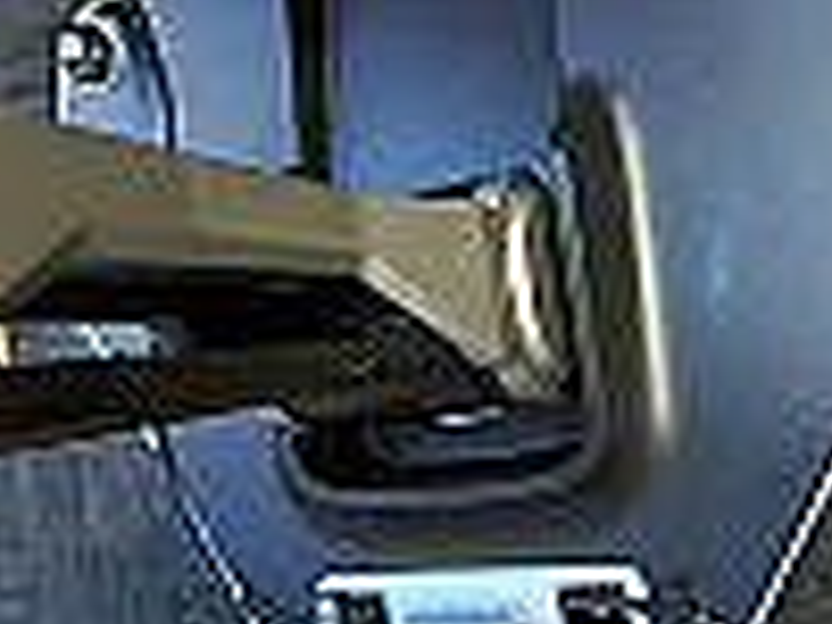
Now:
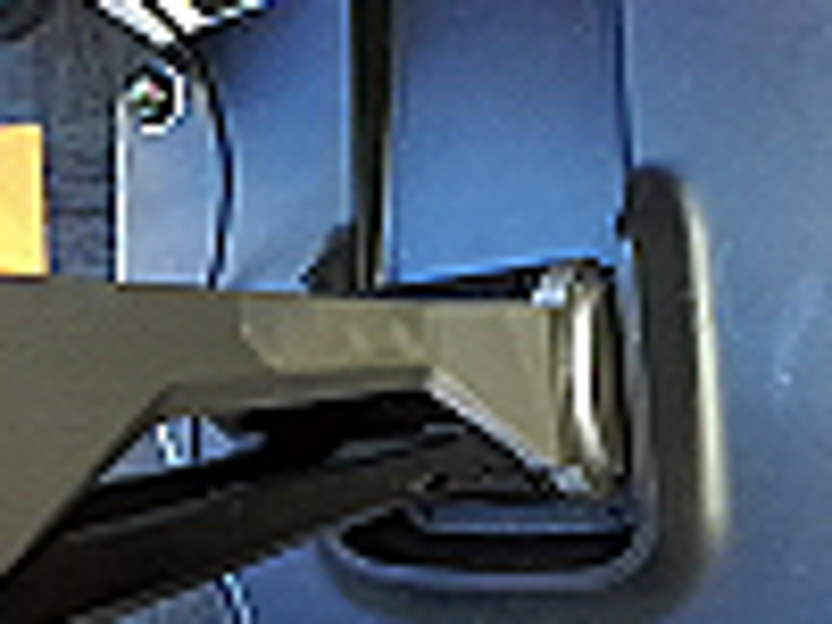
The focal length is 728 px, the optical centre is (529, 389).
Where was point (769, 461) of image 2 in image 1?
[711, 356]
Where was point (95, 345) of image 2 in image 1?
[9, 172]
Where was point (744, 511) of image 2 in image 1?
[690, 405]
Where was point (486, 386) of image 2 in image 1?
[425, 279]
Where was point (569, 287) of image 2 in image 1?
[503, 195]
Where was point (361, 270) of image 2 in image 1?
hidden
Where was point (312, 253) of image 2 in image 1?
hidden
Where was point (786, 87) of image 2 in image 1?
out of view
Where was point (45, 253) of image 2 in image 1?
out of view
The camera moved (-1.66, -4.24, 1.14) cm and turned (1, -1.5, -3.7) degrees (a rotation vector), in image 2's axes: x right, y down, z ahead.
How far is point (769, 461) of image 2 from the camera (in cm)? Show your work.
Match in image 1: (711, 356)
Lens distortion: small
Corrected for the turn = (711, 356) rotated by (-1, 1.5, 3.7) degrees = (733, 381)
Parallax in y = 381 − 461 = -80 px
Pixels from centre = 381 − 389 = -8 px
Depth = (focal length × move down − pixels from centre × move ahead) ÷ parallax = (728 × (-4.24) − (-8) × 1.14) ÷ (-80) = (-3086.72 − (-9.12)) ÷ (-80) = -3077.6 ÷ (-80) = 38.5 cm
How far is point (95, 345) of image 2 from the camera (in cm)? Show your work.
Match in image 1: (9, 172)
Lens distortion: small
Corrected for the turn = (9, 172) rotated by (-1, 1.5, 3.7) degrees = (54, 158)
Parallax in y = 158 − 345 = -187 px
Pixels from centre = 158 − 389 = -231 px
Depth = (focal length × move down − pixels from centre × move ahead) ÷ parallax = (728 × (-4.24) − (-231) × 1.14) ÷ (-187) = (-3086.72 − (-263.34)) ÷ (-187) = -2823.38 ÷ (-187) = 15.1 cm
